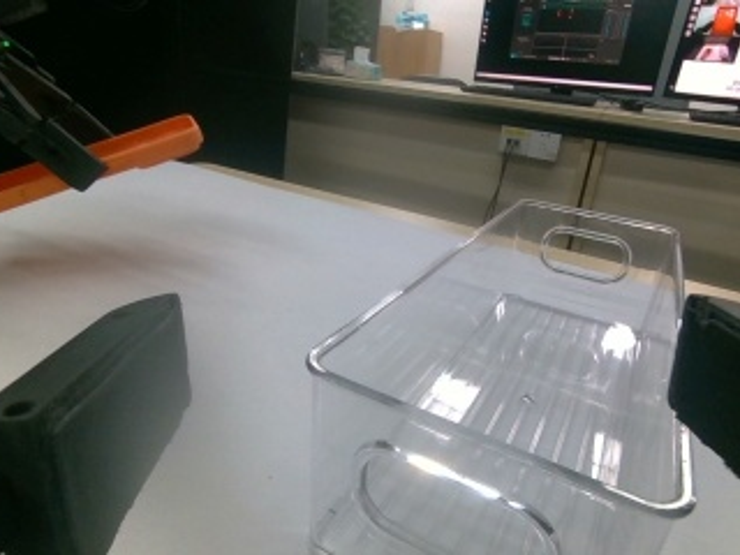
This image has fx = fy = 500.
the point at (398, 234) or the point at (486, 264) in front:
the point at (486, 264)
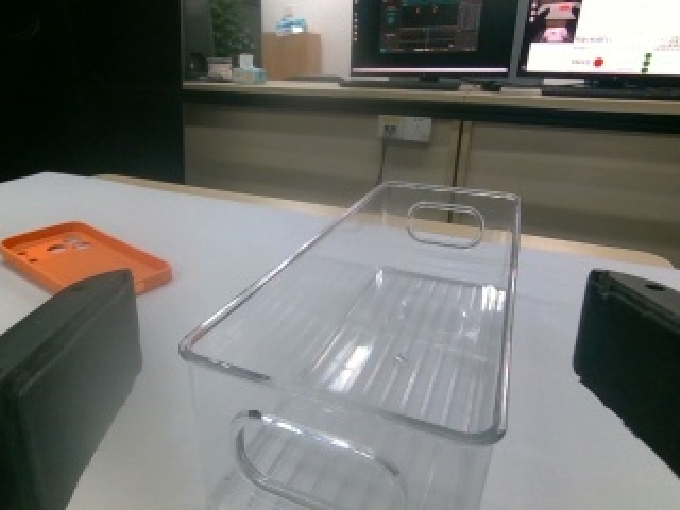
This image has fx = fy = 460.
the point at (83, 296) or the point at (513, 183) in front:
the point at (83, 296)
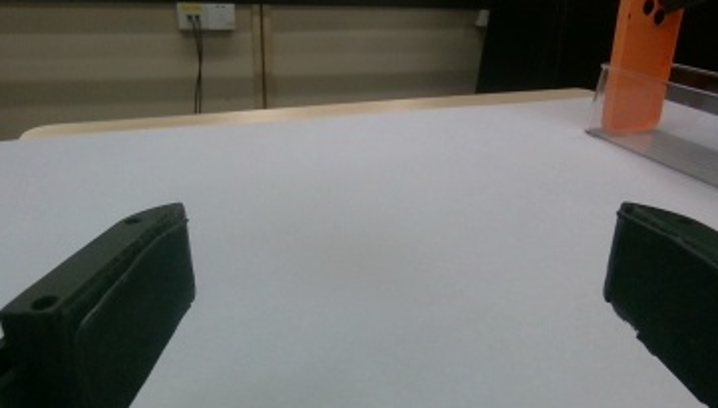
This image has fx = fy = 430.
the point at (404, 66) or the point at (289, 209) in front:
the point at (289, 209)
